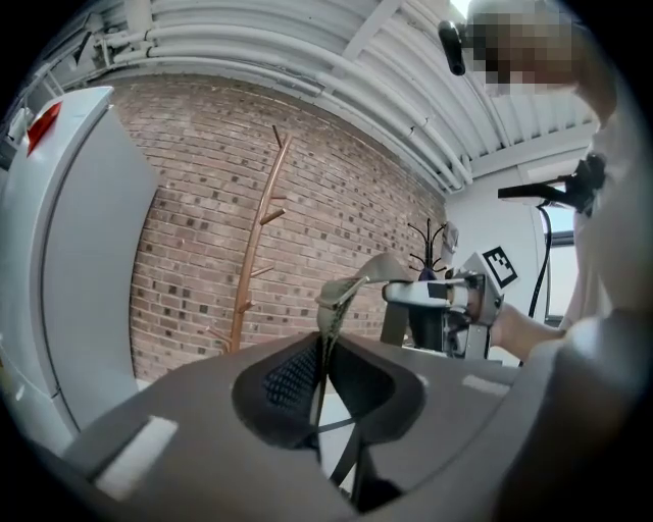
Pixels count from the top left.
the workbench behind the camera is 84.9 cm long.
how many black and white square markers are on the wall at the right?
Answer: just one
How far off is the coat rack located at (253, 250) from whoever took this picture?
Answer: The camera is 18in from the coat rack located at (253, 250).
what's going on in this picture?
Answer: a fisheye view of a room with a brick wall, a white fridge-like cabinet on the left, a leaning wooden pole with pegs, and a person on the right holding a gripper device next to a grey-green strap.
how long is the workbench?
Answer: the workbench is 84.9 cm long.
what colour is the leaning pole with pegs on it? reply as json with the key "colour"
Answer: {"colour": "brown"}
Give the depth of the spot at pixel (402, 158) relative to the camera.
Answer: Depth: 54in.
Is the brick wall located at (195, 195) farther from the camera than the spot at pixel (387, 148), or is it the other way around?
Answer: That would be the spot at pixel (387, 148).
